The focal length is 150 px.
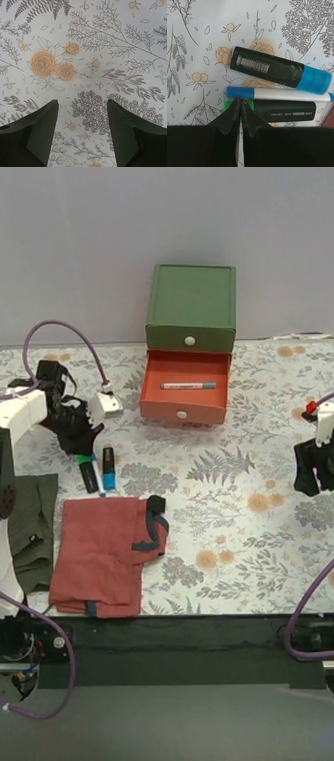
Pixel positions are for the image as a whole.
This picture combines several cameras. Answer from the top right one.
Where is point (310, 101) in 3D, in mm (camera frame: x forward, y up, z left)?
(169, -20, -68)

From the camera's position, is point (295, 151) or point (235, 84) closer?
point (295, 151)

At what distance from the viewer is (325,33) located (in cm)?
15.6

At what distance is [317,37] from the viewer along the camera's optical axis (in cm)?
15.6

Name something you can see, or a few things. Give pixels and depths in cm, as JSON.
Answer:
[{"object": "blue-capped white pen", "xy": [281, 94], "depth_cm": 15.9}, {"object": "blue-capped black marker", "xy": [274, 69], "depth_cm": 14.7}]

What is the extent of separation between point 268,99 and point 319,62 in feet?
0.230

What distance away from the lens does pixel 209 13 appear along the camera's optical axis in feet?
0.454

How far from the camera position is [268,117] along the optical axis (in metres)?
0.162

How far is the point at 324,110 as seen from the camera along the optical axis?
0.183 metres

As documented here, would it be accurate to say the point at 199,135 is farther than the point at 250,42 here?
No

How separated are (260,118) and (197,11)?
11.9 centimetres

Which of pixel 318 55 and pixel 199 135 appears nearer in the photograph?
pixel 199 135

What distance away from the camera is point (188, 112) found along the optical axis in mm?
167

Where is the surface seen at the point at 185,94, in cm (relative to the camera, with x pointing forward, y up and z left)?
(16.0, -1.2, 7.4)

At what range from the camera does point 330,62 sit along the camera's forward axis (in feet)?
0.546

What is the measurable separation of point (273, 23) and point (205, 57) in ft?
0.256

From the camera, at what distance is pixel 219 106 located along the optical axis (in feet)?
0.554

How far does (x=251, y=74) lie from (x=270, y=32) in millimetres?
47
